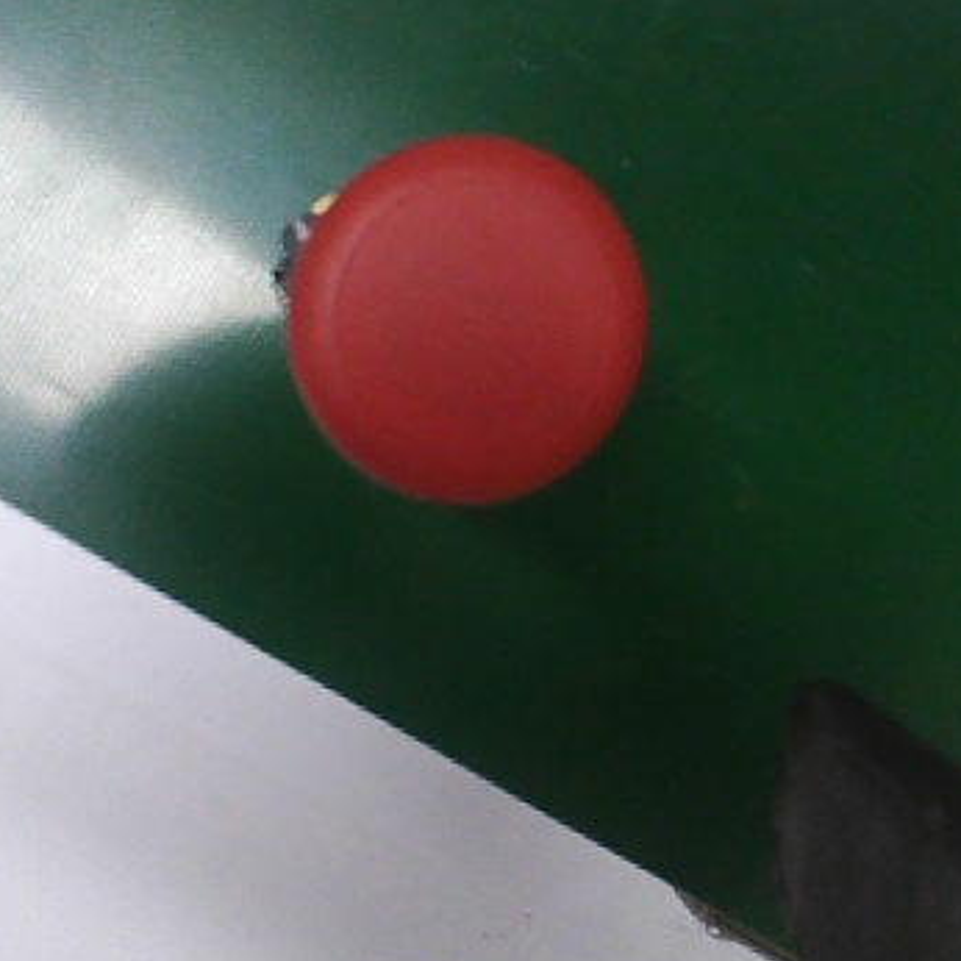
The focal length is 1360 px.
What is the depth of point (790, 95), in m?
0.22
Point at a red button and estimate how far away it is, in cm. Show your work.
Location: (470, 287)
Endpoints: (468, 137), (468, 501)
Span in pixels = 501 - 137 = 364 px
Physical span ~ 3.3 cm
Depth = focal length * physical span / span in pixels = 1360 * 3.3 / 364 = 12.3 cm
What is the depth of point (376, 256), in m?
0.12
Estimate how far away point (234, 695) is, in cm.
28.6
